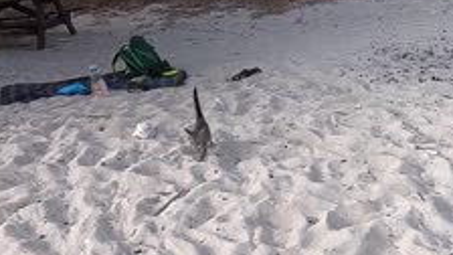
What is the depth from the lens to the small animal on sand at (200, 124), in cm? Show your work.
Edges: (192, 87), (211, 147)
True span across the line of sight ≈ 32.5 cm
Span in pixels = √((211 − 192)² + (147 − 87)²) = 63 px
Focal length ≈ 830 px
Distance from the camera = focal length × true span ÷ span in pixels = 830 × 32.5 ÷ 63 = 428.2 cm
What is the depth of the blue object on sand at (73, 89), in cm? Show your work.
Edges: (56, 90), (89, 88)
True span across the line of sight ≈ 24.2 cm
Span in pixels = √((89 − 56)² + (90 − 88)²) = 33 px
Distance from the camera = focal length × true span ÷ span in pixels = 830 × 24.2 ÷ 33 = 608.7 cm
